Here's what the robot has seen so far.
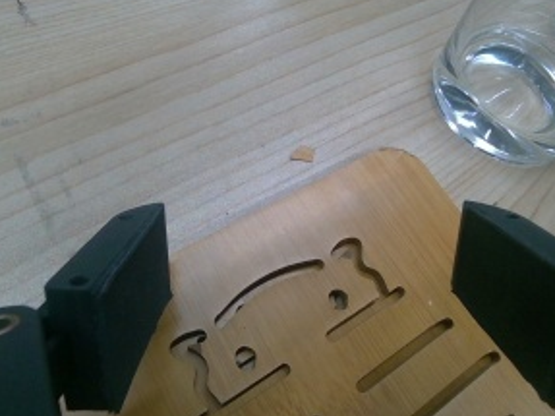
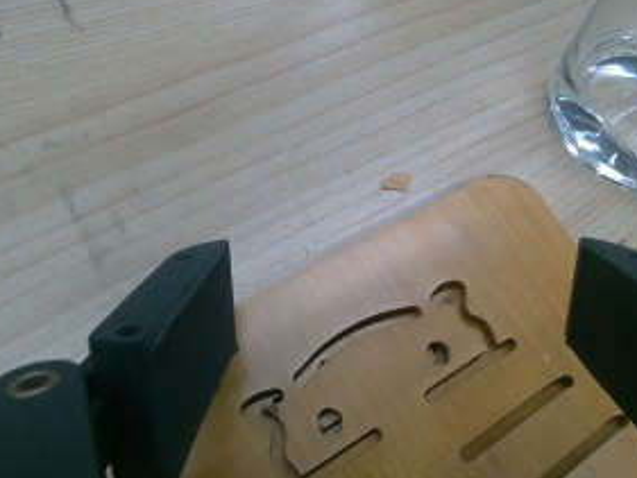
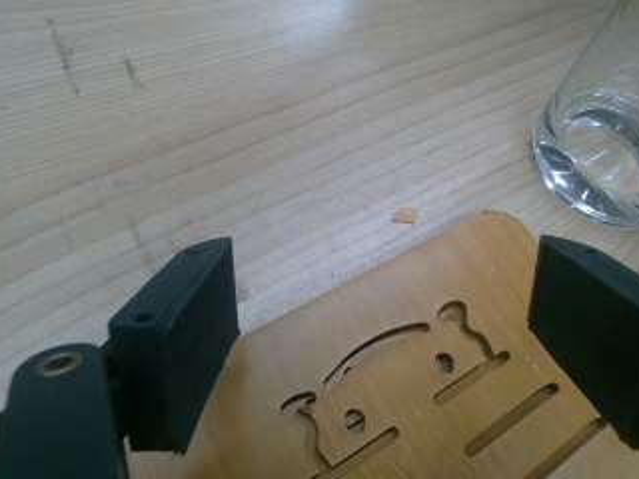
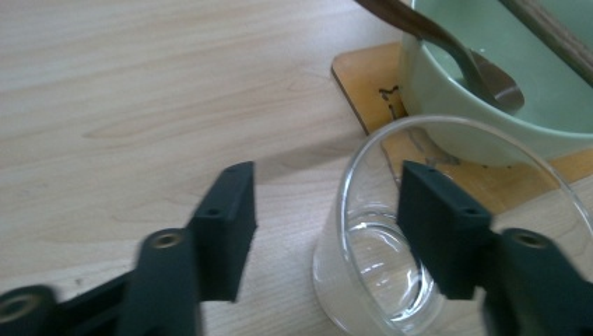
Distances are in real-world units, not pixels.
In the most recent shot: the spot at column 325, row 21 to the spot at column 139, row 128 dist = 15.8 cm
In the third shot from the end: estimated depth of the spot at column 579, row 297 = 9.2 cm
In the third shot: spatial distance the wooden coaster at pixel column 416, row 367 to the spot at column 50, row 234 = 12.0 cm
